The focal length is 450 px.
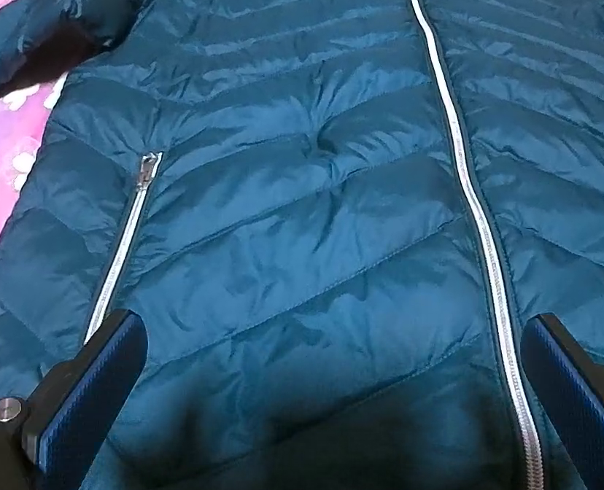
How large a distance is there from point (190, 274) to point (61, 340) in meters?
0.07

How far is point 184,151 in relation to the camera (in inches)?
9.70

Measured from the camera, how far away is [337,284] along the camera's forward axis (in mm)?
189

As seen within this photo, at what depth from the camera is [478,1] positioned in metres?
0.34

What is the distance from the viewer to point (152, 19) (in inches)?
12.67

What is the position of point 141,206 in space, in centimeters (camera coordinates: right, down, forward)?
(-8.7, -1.9, 23.2)

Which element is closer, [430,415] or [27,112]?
[430,415]

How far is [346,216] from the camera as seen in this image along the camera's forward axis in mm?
204

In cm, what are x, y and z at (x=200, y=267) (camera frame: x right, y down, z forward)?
(-4.6, 1.0, 20.0)

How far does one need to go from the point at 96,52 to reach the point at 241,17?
0.393 ft

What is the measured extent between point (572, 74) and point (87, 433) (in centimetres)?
34.4

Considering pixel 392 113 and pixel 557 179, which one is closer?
pixel 557 179

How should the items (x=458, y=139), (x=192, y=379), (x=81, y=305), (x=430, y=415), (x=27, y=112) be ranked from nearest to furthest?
(x=430, y=415), (x=192, y=379), (x=81, y=305), (x=458, y=139), (x=27, y=112)

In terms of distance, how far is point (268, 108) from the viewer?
256mm

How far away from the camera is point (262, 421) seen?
16.2cm

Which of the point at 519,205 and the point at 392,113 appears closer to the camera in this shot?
the point at 519,205

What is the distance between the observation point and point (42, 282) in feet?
0.66

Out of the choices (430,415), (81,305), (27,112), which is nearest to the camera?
(430,415)

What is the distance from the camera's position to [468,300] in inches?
6.95

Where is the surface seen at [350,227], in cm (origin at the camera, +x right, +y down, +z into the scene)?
(2.2, -0.8, 20.0)

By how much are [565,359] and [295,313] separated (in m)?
0.12

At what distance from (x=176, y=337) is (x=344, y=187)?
0.10 m

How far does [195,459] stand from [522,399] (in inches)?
4.97
